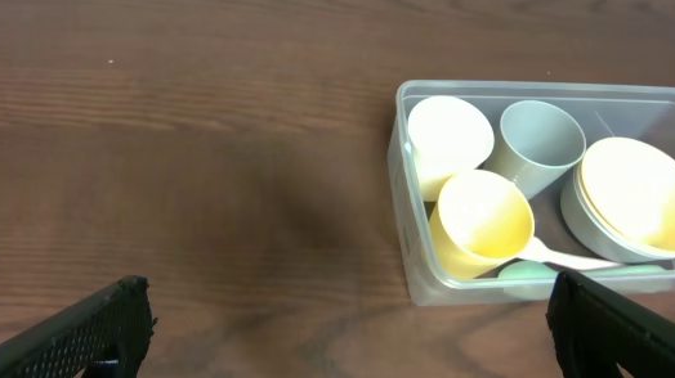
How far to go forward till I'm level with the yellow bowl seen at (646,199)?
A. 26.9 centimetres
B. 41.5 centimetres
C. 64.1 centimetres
A

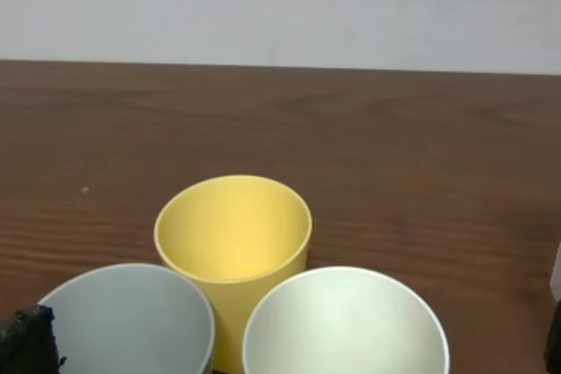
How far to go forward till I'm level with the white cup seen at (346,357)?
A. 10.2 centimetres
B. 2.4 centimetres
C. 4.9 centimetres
A

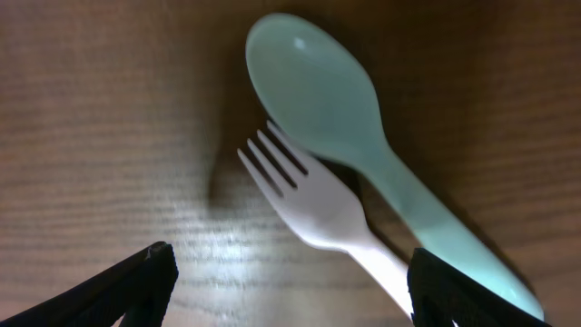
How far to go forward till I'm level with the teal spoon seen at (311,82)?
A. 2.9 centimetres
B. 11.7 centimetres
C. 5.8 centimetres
A

